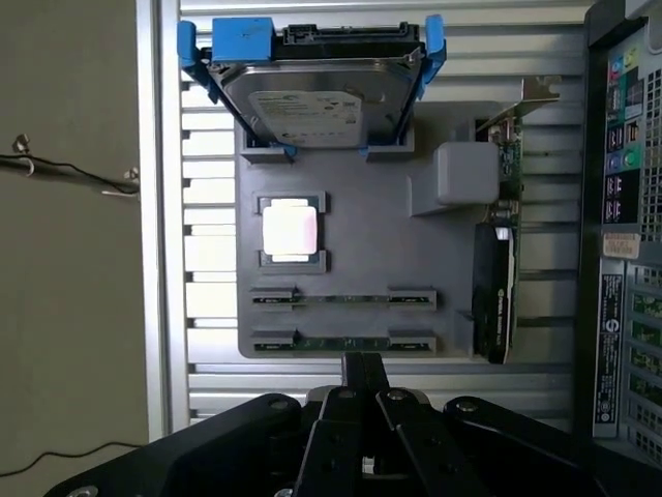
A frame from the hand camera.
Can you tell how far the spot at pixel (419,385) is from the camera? 343 millimeters.
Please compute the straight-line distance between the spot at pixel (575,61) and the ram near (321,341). 308 millimeters.
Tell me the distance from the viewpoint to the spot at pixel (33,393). 1321 millimeters.
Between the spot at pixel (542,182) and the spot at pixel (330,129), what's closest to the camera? The spot at pixel (330,129).
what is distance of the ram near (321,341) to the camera 327 millimeters.
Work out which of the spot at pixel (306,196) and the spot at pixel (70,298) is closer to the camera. The spot at pixel (306,196).
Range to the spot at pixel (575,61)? 329 millimeters.
